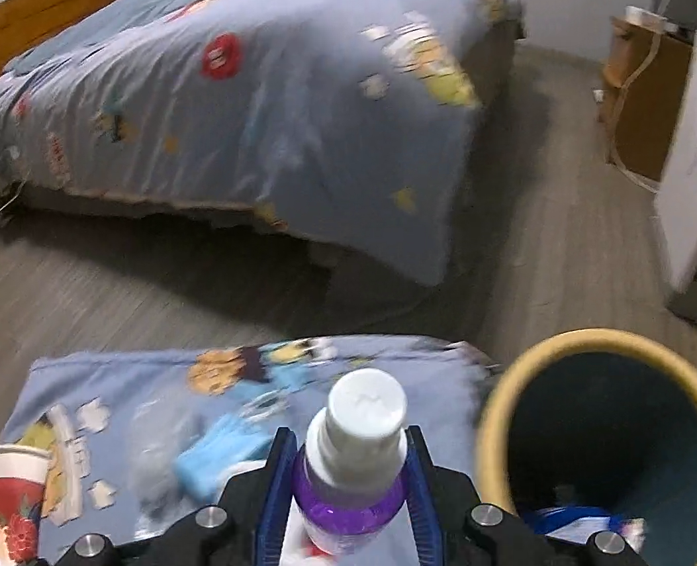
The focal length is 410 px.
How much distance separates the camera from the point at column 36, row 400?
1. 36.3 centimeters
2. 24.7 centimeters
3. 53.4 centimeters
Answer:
1
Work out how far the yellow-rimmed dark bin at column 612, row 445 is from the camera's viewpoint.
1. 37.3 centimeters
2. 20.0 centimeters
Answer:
1
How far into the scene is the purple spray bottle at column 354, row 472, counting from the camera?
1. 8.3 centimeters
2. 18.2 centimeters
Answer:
1
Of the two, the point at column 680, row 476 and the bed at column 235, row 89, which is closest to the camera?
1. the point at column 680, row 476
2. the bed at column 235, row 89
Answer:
1
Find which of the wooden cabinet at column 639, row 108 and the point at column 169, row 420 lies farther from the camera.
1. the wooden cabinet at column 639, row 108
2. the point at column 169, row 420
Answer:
1
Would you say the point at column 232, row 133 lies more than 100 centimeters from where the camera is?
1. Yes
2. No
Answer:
2
